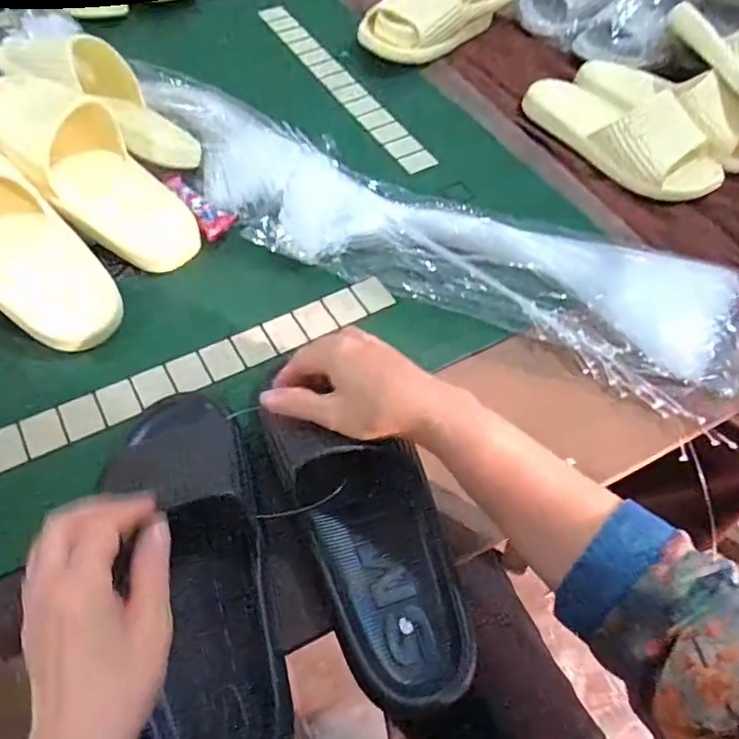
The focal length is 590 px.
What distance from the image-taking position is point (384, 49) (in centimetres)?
79.4

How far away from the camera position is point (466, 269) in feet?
1.84

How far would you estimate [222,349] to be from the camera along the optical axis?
0.53 m

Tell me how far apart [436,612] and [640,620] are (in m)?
0.13

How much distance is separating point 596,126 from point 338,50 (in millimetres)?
356

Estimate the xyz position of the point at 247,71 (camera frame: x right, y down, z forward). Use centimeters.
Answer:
(-15.6, -37.6, 77.3)

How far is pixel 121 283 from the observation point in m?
0.56

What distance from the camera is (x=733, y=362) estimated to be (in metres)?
0.51

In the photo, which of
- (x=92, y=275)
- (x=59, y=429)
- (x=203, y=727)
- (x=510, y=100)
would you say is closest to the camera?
(x=203, y=727)

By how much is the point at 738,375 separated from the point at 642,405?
0.09 meters

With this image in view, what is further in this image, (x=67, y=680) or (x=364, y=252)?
(x=364, y=252)

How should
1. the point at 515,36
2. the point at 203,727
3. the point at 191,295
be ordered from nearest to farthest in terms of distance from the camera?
1. the point at 203,727
2. the point at 191,295
3. the point at 515,36

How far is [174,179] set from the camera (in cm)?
63.4

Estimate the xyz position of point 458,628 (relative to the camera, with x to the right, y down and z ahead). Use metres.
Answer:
(0.057, 0.168, 0.375)

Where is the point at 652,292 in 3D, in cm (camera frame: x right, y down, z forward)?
(25.3, -6.7, 54.2)

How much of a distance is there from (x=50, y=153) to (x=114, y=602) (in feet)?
1.48

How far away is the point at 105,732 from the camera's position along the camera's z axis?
0.828 ft

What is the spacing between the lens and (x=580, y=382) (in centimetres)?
50.9

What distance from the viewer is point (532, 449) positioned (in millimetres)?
357

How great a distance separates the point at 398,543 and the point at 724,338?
340mm

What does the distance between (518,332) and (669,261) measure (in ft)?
0.52

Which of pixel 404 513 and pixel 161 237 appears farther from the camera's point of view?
pixel 161 237

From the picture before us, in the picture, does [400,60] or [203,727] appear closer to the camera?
[203,727]
